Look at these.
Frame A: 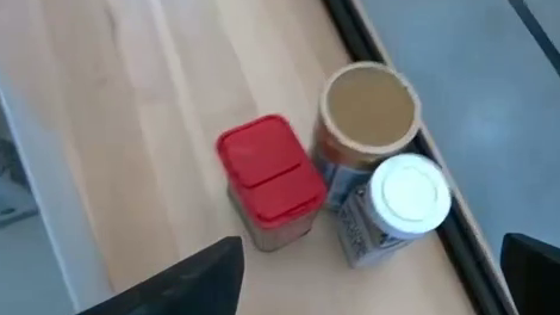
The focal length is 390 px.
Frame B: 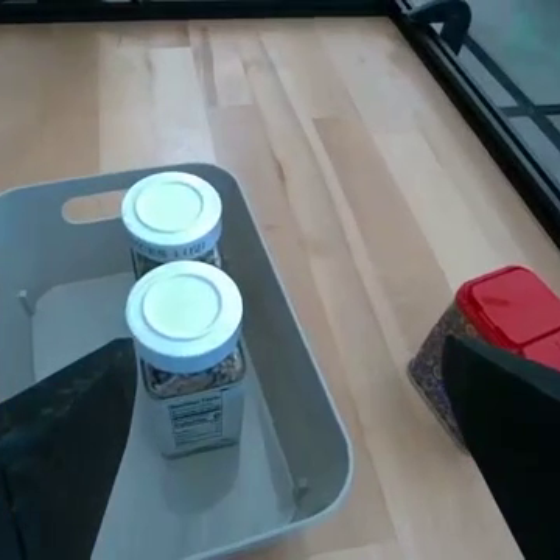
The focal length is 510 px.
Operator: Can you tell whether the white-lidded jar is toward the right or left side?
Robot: left
